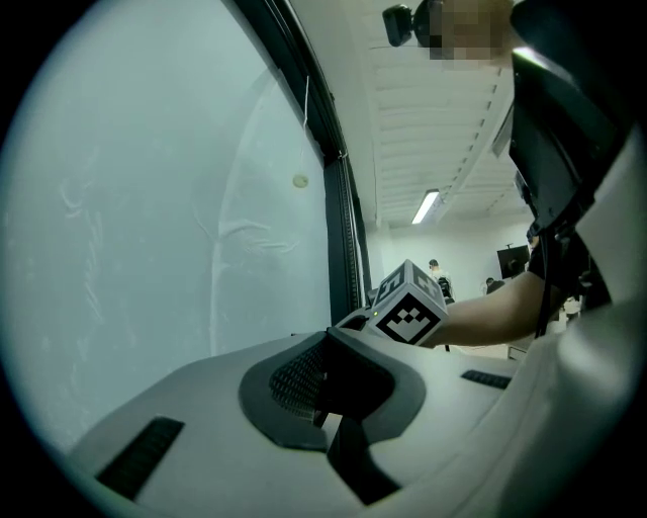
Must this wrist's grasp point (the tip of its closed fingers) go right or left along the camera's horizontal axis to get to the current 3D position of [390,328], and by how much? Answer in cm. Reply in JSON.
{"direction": "right", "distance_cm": 6.3}

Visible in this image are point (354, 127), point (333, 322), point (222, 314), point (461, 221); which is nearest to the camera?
point (222, 314)

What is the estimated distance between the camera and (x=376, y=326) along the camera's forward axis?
0.503 feet

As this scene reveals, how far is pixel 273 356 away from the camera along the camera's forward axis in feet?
0.23

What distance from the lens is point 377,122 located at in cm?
129.4

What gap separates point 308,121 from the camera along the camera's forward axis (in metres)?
0.46

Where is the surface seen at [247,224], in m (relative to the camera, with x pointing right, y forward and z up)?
(-0.096, 0.174, 0.044)

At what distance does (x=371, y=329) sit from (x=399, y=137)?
226.6 cm

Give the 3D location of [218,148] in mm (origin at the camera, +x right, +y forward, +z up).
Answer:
(-119, 128, 125)

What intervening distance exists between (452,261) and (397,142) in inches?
114.88

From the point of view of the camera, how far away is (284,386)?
0.203ft

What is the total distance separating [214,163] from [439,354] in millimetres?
244

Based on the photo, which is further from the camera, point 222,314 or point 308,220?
point 308,220

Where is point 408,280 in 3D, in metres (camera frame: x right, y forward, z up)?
(0.085, 0.142, -0.022)

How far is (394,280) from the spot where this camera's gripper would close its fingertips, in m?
0.10

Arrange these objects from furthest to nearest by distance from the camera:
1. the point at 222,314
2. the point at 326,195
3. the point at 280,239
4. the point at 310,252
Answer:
the point at 326,195 → the point at 310,252 → the point at 280,239 → the point at 222,314

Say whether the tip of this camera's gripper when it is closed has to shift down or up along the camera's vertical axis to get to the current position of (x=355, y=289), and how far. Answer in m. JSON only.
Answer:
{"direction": "down", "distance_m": 0.039}

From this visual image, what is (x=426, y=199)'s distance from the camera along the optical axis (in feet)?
7.61

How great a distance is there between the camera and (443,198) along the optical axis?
8.367 feet

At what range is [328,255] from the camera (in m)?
0.50

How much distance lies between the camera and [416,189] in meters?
2.42

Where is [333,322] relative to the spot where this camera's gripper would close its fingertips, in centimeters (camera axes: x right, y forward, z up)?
(1.7, 33.4, -13.8)

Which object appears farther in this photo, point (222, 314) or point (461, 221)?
point (461, 221)

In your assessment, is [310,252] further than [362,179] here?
No

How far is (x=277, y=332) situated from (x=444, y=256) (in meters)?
4.01

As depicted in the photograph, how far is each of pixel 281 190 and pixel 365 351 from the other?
0.27 metres

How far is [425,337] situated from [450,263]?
156.47 inches
